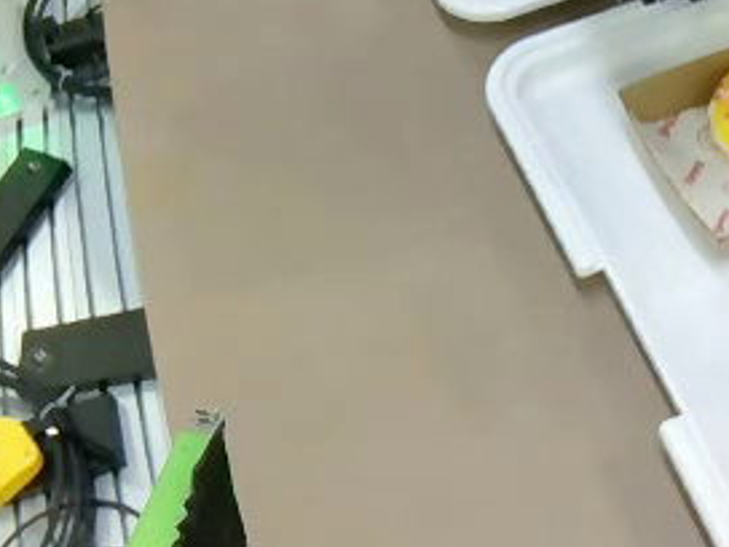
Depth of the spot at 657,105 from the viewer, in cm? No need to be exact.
58

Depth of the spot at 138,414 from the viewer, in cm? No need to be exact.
74

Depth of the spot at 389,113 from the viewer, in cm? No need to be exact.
65

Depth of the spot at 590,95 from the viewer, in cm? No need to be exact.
61

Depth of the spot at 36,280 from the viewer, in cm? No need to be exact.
84

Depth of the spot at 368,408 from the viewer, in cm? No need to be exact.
54

